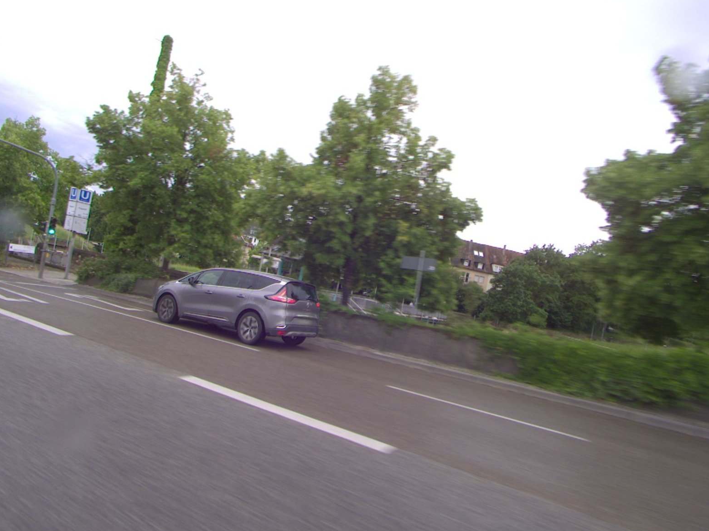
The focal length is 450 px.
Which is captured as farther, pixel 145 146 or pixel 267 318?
pixel 145 146

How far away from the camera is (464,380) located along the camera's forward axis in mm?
10209

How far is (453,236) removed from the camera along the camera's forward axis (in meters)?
16.1

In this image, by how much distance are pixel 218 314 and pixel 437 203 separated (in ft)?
24.3

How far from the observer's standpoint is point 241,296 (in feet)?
33.8

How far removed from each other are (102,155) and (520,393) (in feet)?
59.6

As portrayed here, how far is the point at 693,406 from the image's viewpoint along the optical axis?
29.0 feet

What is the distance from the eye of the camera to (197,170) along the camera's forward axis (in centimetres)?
1806

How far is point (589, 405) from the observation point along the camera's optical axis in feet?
29.8

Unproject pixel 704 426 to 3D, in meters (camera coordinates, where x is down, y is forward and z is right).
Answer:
(2.87, 8.51, 6.47)

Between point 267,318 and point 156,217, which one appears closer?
point 267,318

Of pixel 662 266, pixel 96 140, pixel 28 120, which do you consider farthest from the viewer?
pixel 28 120

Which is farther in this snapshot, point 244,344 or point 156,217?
point 156,217

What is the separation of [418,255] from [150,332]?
875 cm

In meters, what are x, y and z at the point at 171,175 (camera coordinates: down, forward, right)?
(-3.97, 20.37, -8.38)

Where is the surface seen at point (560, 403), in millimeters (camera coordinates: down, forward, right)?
(2693, 9182, 4153)

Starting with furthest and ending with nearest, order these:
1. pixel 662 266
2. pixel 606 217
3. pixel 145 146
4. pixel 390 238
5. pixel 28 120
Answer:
1. pixel 28 120
2. pixel 145 146
3. pixel 390 238
4. pixel 606 217
5. pixel 662 266

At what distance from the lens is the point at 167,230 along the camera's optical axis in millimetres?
18702

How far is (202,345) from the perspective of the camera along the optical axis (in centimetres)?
867

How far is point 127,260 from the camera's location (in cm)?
2046

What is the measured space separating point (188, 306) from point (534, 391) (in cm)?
822

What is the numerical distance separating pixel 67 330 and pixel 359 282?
10642 mm

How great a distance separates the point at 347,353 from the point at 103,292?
462 inches
